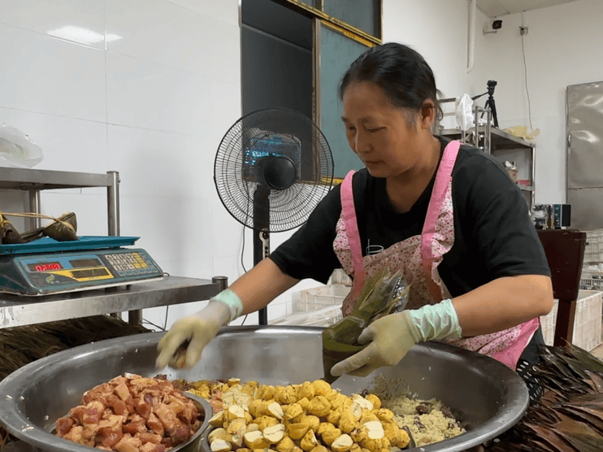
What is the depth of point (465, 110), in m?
4.789
